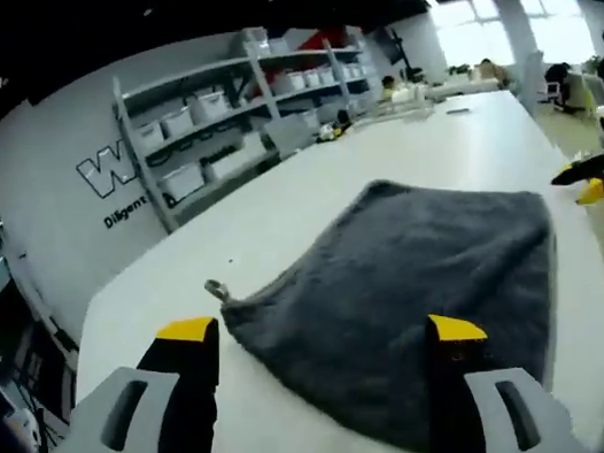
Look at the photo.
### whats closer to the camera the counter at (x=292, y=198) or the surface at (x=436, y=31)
The counter at (x=292, y=198).

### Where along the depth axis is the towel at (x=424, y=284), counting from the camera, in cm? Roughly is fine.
22 centimeters.

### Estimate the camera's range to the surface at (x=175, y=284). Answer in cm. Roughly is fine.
49 centimeters.

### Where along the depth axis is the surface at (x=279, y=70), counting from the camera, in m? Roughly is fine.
3.25 meters.

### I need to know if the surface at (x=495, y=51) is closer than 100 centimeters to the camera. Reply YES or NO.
NO.

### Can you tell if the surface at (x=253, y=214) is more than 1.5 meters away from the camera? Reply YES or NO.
NO.

